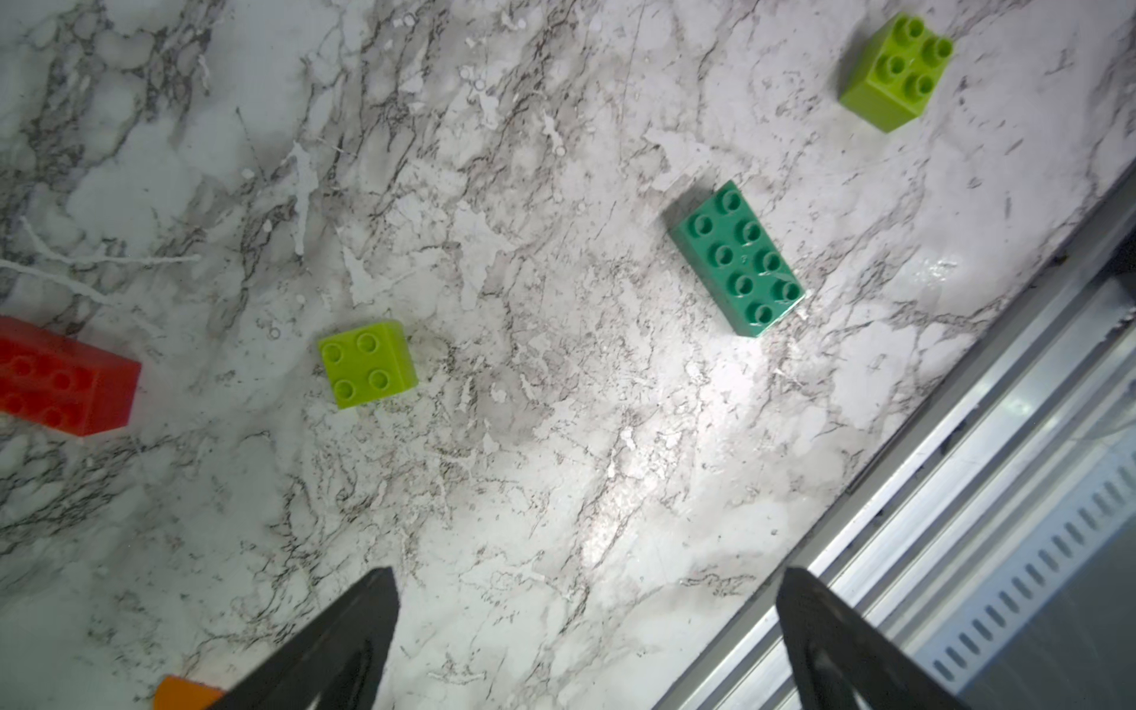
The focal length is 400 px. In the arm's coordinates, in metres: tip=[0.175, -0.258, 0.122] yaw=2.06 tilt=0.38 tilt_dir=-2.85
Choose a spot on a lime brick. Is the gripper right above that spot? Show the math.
Lime brick: at (368, 365)
Where the gripper would land: (563, 443)
Gap right in the picture: about -0.087 m
Gap up in the picture: about 0.042 m
Picture right, in the arm's axes = (cos(yaw), sin(yaw)) = (cos(2.06), sin(2.06)) = (-0.470, 0.883)
Picture up, in the arm's axes = (-sin(yaw), cos(yaw)) = (-0.883, -0.470)
Move = gap right * picture right + gap up * picture up = -0.087 * (-0.470, 0.883) + 0.042 * (-0.883, -0.470) = (0.004, -0.097) m
New position = tip + move = (0.175, -0.258) + (0.004, -0.097) = (0.179, -0.355) m
Length of the move = sqrt(0.004^2 + (-0.097)^2) = 0.097 m
Lined up (within 0.02 m)? 0.097 >= 0.02, so no
